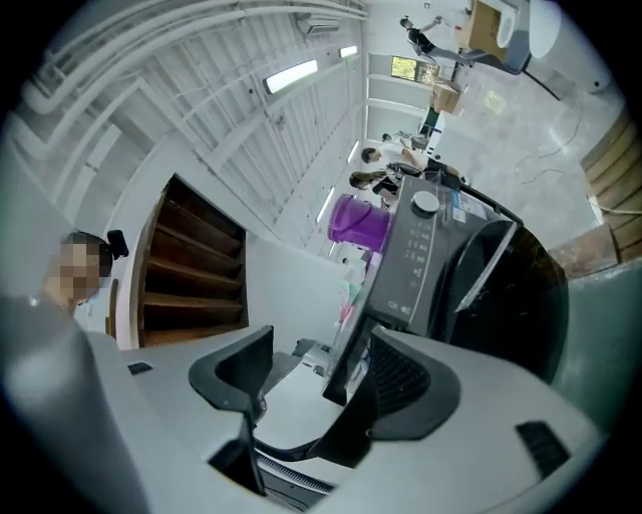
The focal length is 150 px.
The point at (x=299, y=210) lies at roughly 3315 mm from the camera.
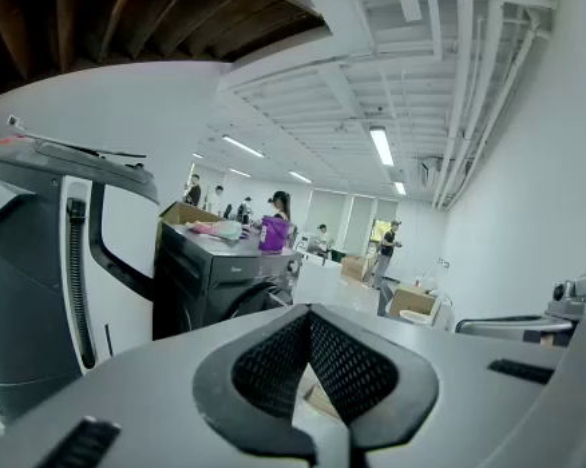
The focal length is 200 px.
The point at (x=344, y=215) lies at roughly 4569 mm from the camera.
